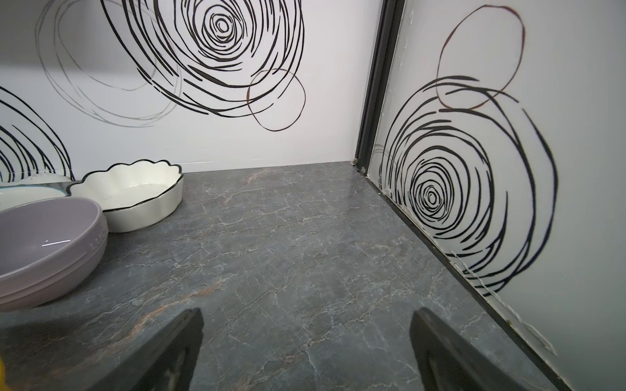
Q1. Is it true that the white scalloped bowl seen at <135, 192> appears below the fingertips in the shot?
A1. No.

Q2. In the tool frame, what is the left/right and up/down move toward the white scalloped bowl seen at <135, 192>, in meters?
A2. 0.283 m left / 0.069 m down.

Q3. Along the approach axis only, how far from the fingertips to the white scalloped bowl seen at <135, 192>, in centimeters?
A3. 25.7 cm.

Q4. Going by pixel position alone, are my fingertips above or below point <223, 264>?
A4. Below.

